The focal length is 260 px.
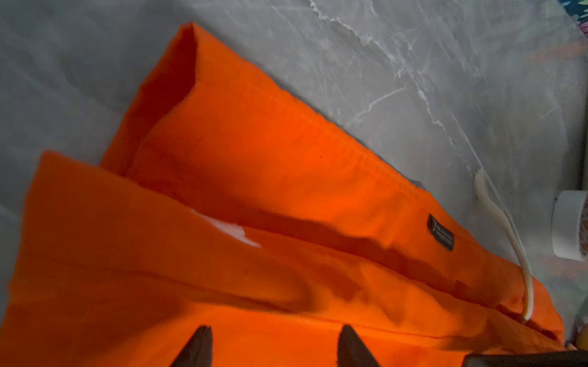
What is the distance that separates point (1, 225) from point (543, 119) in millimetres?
489

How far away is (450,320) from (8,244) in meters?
0.225

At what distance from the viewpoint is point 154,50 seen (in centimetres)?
10.5

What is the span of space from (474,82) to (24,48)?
1.000 feet

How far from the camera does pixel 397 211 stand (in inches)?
7.22

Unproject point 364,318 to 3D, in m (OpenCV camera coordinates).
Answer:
(0.033, 0.060, 0.124)

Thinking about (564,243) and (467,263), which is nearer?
(467,263)

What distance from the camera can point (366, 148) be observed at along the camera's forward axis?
0.167m

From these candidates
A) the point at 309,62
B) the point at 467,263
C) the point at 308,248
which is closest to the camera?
the point at 308,248

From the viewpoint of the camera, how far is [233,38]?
0.124 metres

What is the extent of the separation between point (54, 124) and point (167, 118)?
0.037 metres

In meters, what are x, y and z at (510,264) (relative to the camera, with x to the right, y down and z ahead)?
(0.205, 0.072, 0.261)

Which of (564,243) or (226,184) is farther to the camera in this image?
(564,243)

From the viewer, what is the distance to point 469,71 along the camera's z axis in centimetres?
24.5

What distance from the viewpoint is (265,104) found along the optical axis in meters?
0.121

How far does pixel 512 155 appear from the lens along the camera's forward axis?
30.0 centimetres

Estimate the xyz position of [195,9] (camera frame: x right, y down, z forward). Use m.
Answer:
(-0.043, -0.071, 0.114)

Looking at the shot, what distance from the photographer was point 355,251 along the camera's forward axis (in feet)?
0.536

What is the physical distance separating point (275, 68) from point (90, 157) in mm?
91

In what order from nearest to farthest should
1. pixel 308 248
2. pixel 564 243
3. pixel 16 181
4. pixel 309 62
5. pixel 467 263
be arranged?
pixel 16 181, pixel 308 248, pixel 309 62, pixel 467 263, pixel 564 243

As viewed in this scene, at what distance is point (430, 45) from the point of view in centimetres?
21.1

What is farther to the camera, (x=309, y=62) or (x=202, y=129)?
(x=309, y=62)

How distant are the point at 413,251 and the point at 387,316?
74mm
